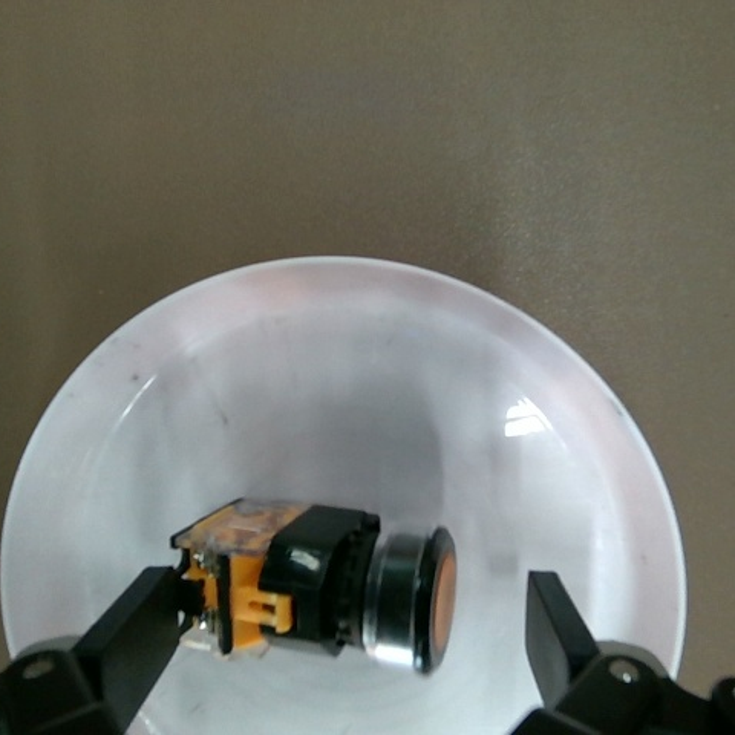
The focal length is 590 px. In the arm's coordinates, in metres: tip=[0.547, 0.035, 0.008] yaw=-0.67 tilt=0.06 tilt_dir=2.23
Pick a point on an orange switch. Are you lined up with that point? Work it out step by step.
Orange switch: pixel (317, 590)
Where the gripper would land: (358, 585)
Error right in the picture ~ -0.005 m
Error up in the picture ~ 0.013 m
Picture right, in the arm's axes = (cos(yaw), sin(yaw)) = (cos(-0.67), sin(-0.67)) = (0.784, -0.621)
Picture up, in the arm's axes = (-sin(yaw), cos(yaw)) = (0.621, 0.784)
Move = error right * picture right + error up * picture up = -0.005 * (0.784, -0.621) + 0.013 * (0.621, 0.784) = (0.004, 0.013) m
Goal = tip + move = (0.547, 0.035) + (0.004, 0.013) = (0.551, 0.048) m
Distance to move = sqrt(0.004**2 + 0.013**2) = 0.014 m
Lined up (within 0.02 m)? 0.014 < 0.02, so yes
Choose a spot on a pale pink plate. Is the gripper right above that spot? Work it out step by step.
Pale pink plate: pixel (349, 383)
Where the gripper would land: (358, 585)
Error right in the picture ~ -0.003 m
Error up in the picture ~ 0.055 m
Picture right, in the arm's axes = (cos(yaw), sin(yaw)) = (cos(-0.67), sin(-0.67)) = (0.784, -0.621)
Picture up, in the arm's axes = (-sin(yaw), cos(yaw)) = (0.621, 0.784)
Move = error right * picture right + error up * picture up = -0.003 * (0.784, -0.621) + 0.055 * (0.621, 0.784) = (0.032, 0.045) m
Goal = tip + move = (0.547, 0.035) + (0.032, 0.045) = (0.579, 0.080) m
Distance to move = sqrt(0.032**2 + 0.045**2) = 0.055 m
Lined up (within 0.02 m)? 0.055 >= 0.02, so no
